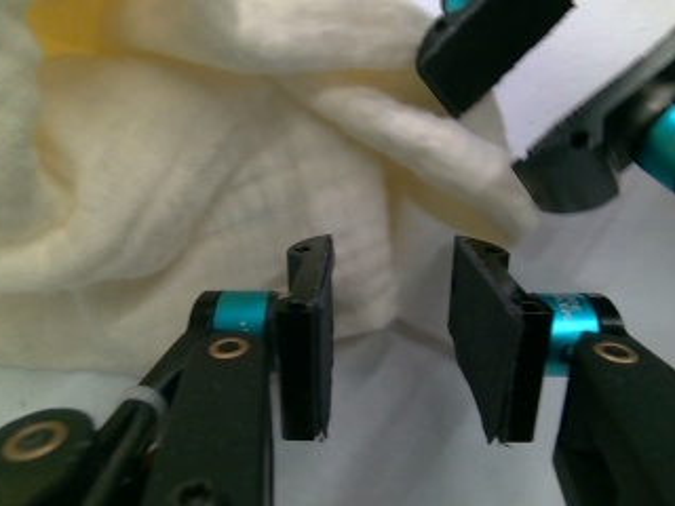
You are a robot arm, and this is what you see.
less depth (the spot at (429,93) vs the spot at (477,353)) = the spot at (477,353)
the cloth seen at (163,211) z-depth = 4 inches
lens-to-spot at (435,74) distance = 4 inches
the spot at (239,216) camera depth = 4 inches
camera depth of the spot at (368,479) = 4 inches
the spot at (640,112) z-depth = 3 inches
